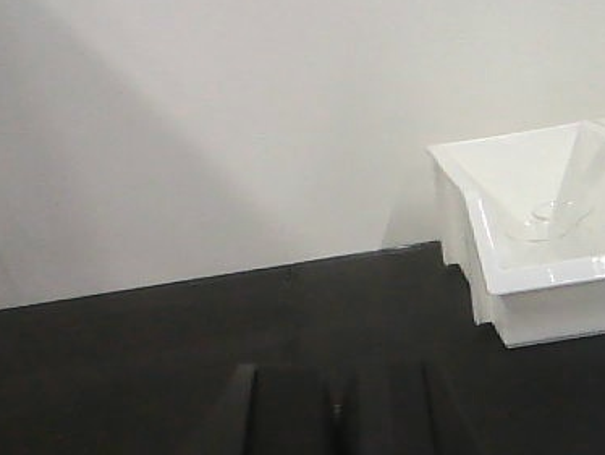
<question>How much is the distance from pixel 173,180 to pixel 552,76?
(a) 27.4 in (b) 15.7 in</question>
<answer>b</answer>
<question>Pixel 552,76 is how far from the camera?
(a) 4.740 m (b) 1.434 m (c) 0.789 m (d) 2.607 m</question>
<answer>c</answer>
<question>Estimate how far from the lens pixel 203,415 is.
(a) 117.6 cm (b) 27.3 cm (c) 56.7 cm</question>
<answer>c</answer>
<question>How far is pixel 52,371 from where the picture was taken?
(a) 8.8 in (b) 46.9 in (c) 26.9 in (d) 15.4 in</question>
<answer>c</answer>
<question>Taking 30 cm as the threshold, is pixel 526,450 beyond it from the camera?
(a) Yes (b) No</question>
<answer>a</answer>
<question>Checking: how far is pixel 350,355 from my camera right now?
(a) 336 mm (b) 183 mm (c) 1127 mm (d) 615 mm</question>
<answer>d</answer>
